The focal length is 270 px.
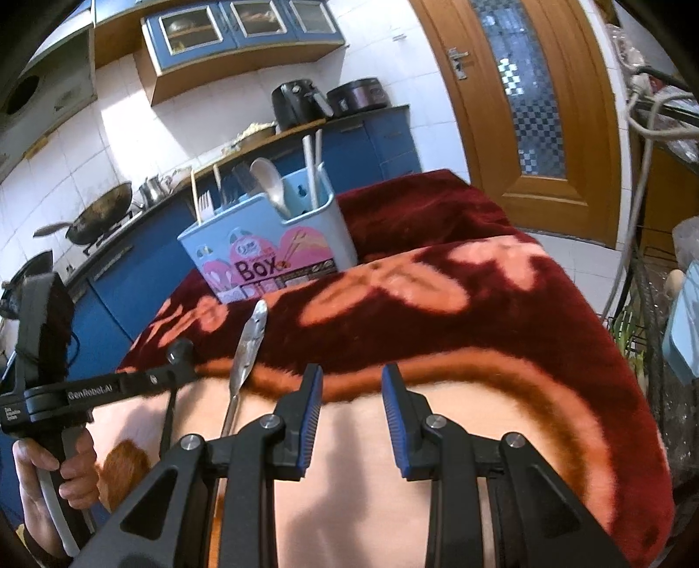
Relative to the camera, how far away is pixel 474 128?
41.08 inches

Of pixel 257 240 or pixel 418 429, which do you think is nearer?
pixel 418 429

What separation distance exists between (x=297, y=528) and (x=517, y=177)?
152.3 centimetres

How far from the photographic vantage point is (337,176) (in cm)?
100.6

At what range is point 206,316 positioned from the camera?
30.1 cm

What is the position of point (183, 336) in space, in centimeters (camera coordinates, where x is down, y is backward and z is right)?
(4.2, -28.8, -21.0)

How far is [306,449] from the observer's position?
0.250 ft

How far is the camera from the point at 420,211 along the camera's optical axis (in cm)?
31.7

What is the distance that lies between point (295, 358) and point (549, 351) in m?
0.17

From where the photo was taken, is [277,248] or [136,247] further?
[136,247]

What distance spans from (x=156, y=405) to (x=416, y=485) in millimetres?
249

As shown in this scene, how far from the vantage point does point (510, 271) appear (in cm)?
18.1

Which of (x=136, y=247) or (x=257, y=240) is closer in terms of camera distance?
(x=257, y=240)

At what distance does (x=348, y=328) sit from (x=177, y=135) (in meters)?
1.33

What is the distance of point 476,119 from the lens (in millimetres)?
999

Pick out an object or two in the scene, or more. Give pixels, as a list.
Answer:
- wooden door (533, 101)

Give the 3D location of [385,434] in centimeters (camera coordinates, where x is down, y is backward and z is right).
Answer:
(6.6, -12.2, 1.7)

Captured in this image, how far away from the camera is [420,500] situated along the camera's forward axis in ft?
0.29
